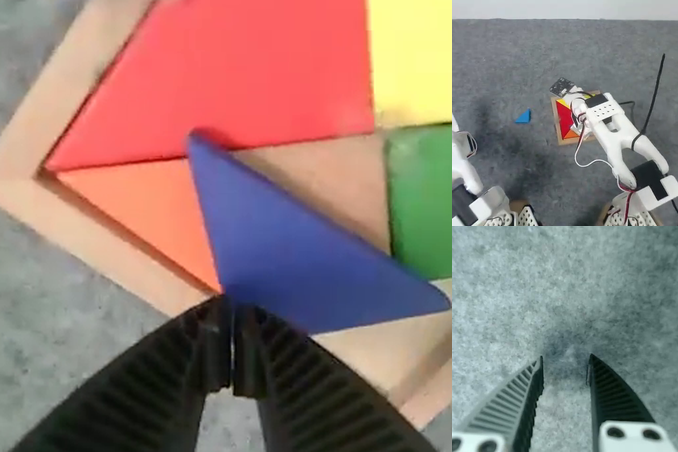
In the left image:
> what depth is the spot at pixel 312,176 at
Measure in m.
Maybe 0.128 metres.
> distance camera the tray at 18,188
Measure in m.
The camera is 0.131 metres from the tray at 18,188.
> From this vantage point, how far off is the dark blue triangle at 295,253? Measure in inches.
Roughly 5.0 inches from the viewpoint.
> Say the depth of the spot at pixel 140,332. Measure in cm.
It's roughly 15.1 centimetres from the lens.
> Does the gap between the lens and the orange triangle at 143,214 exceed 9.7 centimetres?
yes
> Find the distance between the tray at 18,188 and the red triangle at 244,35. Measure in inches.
It's about 2.3 inches.
